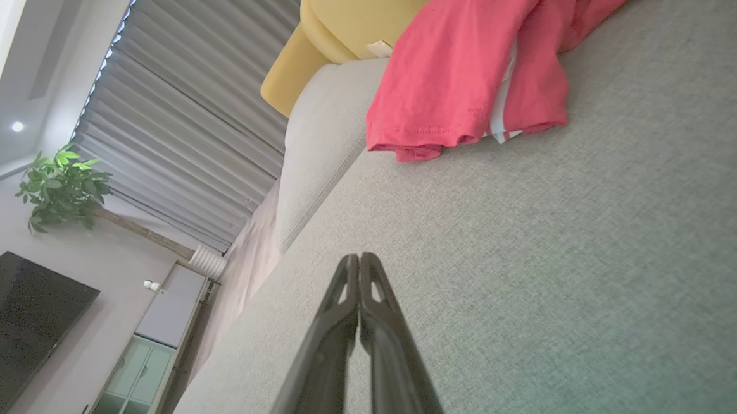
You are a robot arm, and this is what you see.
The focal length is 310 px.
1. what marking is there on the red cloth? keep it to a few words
a white stripe
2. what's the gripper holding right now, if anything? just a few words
nothing, it's empty
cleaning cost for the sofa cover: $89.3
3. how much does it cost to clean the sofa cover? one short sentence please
cleaning the sofa cover costs $89.3.
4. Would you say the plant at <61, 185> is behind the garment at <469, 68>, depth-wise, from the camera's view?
yes
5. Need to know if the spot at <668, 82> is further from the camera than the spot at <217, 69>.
no
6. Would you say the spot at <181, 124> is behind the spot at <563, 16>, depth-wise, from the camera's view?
yes
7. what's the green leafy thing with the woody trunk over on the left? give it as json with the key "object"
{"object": "plant"}
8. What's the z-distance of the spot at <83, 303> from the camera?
The spot at <83, 303> sits 2.26 meters from the camera.
